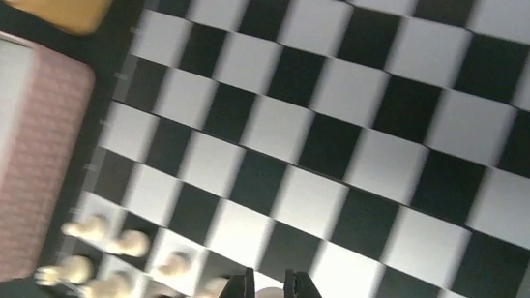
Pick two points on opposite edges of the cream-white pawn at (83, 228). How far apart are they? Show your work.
True size ≈ 2.8 cm
Edges: (62, 228), (107, 228)
Size in pixels = 107 − 62 = 45 px
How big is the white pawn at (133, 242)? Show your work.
True size ≈ 2.0 cm
Edges: (114, 240), (148, 245)
Size in pixels = √((148 − 114)² + (245 − 240)²) = 34 px
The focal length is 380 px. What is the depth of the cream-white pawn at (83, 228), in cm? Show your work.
Depth = focal length × true size ÷ size in pixels = 380 × 2.8 ÷ 45 = 23.6 cm
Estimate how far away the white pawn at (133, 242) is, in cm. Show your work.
Depth = focal length × true size ÷ size in pixels = 380 × 2.0 ÷ 34 = 22.4 cm
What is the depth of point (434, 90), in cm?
19.4
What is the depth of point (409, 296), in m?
0.191
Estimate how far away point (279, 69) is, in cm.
21.9
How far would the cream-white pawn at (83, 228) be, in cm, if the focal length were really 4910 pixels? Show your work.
Depth = focal length × true size ÷ size in pixels = 4910 × 2.8 ÷ 45 = 305.5 cm
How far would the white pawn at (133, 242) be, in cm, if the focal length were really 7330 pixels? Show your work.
Depth = focal length × true size ÷ size in pixels = 7330 × 2.0 ÷ 34 = 431.2 cm
